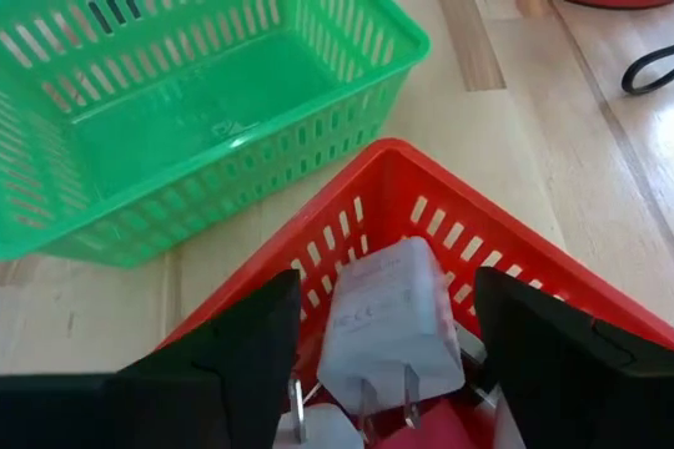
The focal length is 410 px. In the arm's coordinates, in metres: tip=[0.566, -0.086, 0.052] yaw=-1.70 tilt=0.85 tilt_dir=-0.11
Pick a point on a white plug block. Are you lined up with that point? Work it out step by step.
White plug block: at (391, 317)
Where the gripper would land, going straight down: (398, 304)
Offset right in the picture ≈ -0.002 m
Offset up in the picture ≈ -0.003 m
Picture right, in the arm's axes = (cos(yaw), sin(yaw)) = (cos(-1.70), sin(-1.70)) = (-0.129, -0.992)
Picture up, in the arm's axes = (-sin(yaw), cos(yaw)) = (0.992, -0.129)
Move = offset right · picture right + offset up · picture up = -0.002 · (-0.129, -0.992) + (-0.003) · (0.992, -0.129) = (-0.003, 0.002) m
Target = tip + move = (0.566, -0.086) + (-0.003, 0.002) = (0.563, -0.084) m
Distance to move = √((-0.003)² + 0.002²) = 0.004 m
Lined up (within 0.02 m)? 0.004 < 0.02, so yes
